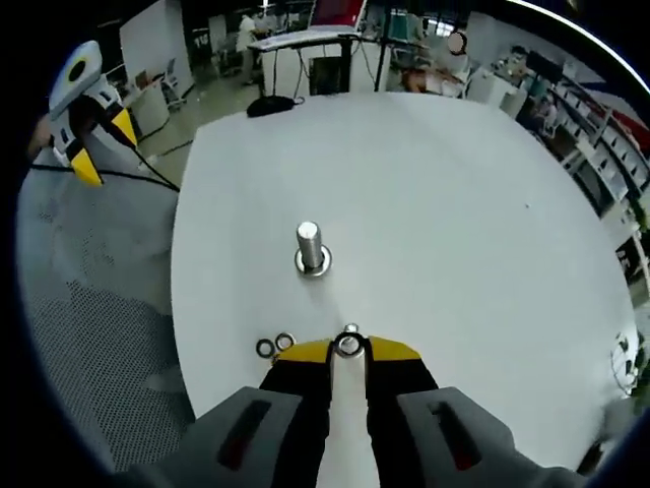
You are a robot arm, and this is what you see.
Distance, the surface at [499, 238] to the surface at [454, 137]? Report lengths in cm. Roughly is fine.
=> 27cm
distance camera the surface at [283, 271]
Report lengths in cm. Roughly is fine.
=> 22cm
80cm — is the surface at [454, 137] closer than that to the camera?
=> Yep
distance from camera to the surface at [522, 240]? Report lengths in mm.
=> 259mm
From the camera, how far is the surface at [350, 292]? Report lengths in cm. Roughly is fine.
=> 21cm
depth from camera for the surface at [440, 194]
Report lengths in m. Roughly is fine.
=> 0.29m
